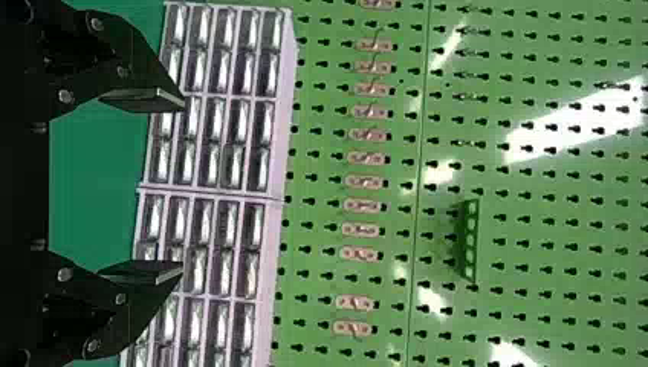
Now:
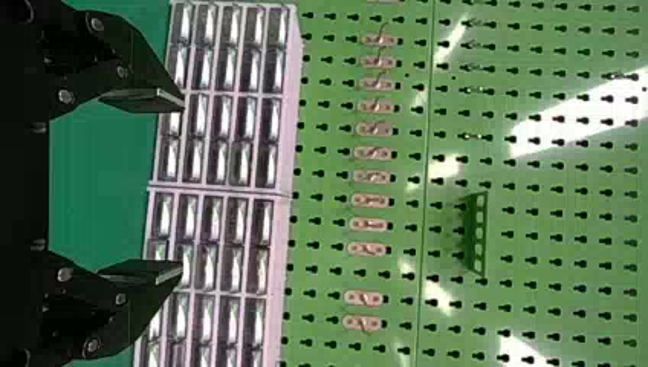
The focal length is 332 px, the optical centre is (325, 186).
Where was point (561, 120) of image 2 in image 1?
[553, 128]
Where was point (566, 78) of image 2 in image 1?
[558, 87]
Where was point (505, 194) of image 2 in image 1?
[497, 202]
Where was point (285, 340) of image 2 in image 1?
[275, 345]
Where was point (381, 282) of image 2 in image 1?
[372, 287]
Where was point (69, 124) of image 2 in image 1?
[57, 125]
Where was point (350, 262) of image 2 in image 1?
[342, 267]
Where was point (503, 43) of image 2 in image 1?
[497, 51]
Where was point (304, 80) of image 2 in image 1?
[299, 84]
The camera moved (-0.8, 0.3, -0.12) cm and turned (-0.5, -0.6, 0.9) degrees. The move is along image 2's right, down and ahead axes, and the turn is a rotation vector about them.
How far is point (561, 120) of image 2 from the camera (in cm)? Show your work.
Same point in image 1: (553, 128)
Lens distortion: small
Without the rotation = (553, 128) rotated by (0.5, 0.6, -0.9) degrees = (558, 121)
Parallax in x = 558 - 561 = -3 px, too small to triangulate
Estimated depth ≈ 69.5 cm
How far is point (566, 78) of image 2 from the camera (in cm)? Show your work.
Same point in image 1: (558, 87)
Lens distortion: small
Without the rotation = (558, 87) rotated by (0.5, 0.6, -0.9) degrees = (562, 79)
Parallax in x = 562 - 566 = -4 px, too small to triangulate
Estimated depth ≈ 69.2 cm
